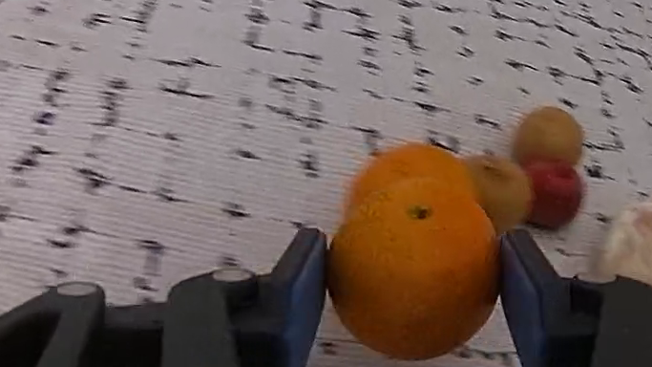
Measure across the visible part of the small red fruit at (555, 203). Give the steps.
Actual size ≈ 2.3 cm
Edge pixels: (552, 160), (558, 227)
Apparent size = √((558 - 552)² + (227 - 160)²) = 67 px
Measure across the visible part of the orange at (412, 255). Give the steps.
Actual size ≈ 3.8 cm
Edge pixels: (412, 179), (412, 358)
Apparent size = 358 - 179 = 179 px
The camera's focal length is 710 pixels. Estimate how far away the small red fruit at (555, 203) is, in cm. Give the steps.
Depth = focal length × actual size / apparent size = 710 × 2.3 / 67 = 24.4 cm
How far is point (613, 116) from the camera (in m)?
0.309
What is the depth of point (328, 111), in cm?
24.9
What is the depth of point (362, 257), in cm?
13.8
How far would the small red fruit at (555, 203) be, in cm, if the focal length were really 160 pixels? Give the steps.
Depth = focal length × actual size / apparent size = 160 × 2.3 / 67 = 5.5 cm
